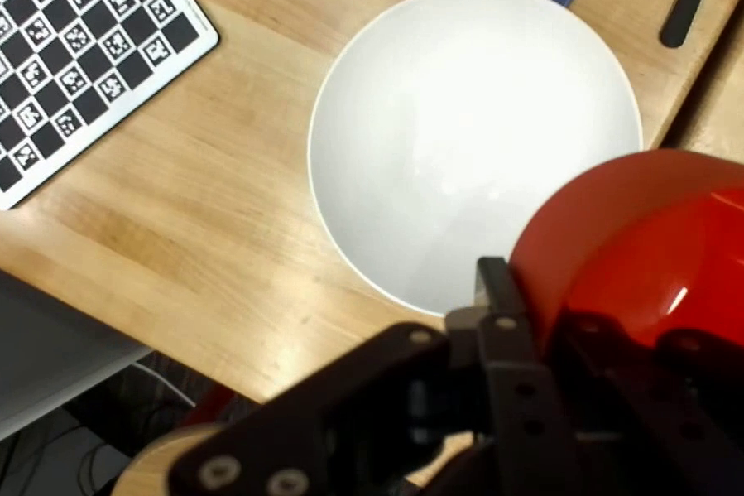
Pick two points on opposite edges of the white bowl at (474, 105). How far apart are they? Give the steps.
Physical size: about 17.5 cm
Opposite edges: (334, 242), (578, 18)
Apparent size = sqrt((578 - 334)^2 + (242 - 18)^2) = 331 px
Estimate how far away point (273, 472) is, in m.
0.086
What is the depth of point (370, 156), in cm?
36.3
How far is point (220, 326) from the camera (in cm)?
42.7
